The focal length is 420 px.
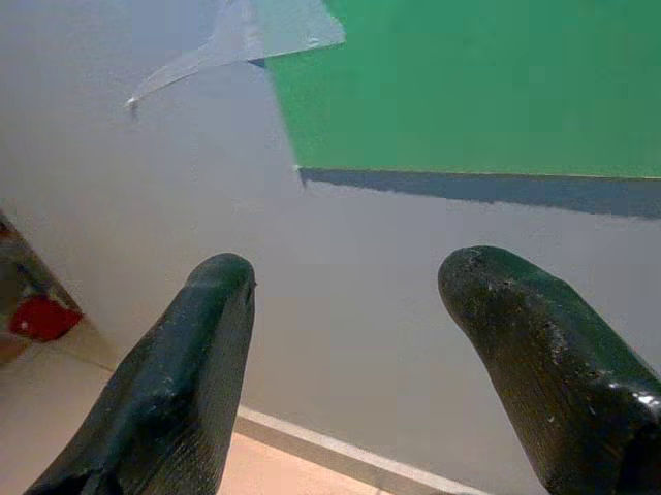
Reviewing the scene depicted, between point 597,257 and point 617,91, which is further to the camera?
point 597,257

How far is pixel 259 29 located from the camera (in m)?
0.313

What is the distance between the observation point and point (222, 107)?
0.380 metres

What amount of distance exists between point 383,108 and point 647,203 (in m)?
0.183

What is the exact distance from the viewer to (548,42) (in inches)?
9.18

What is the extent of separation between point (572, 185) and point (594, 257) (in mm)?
64

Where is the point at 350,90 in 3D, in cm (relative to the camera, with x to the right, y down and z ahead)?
(1.5, -11.2, 30.8)

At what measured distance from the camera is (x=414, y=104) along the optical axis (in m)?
0.292

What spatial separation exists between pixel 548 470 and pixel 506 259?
0.038m

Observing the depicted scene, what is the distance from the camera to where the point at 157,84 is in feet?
1.314

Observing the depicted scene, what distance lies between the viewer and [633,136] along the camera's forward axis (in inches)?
9.56

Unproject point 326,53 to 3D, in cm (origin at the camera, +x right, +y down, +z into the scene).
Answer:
(-0.3, -13.6, 29.9)

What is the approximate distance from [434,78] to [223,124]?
20.5 centimetres

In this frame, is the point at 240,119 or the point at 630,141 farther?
the point at 240,119

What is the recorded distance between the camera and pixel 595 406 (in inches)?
2.23

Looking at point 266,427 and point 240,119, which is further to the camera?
point 266,427

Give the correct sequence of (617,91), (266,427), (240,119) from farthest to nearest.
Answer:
1. (266,427)
2. (240,119)
3. (617,91)

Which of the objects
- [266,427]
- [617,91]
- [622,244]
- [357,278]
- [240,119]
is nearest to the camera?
[617,91]

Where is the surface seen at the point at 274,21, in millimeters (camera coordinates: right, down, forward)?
(-41, -161, 303)

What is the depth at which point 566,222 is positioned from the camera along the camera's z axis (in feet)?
0.976

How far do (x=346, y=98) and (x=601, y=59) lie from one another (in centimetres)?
16.1

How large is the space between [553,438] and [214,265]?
70mm

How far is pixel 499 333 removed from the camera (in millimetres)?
79
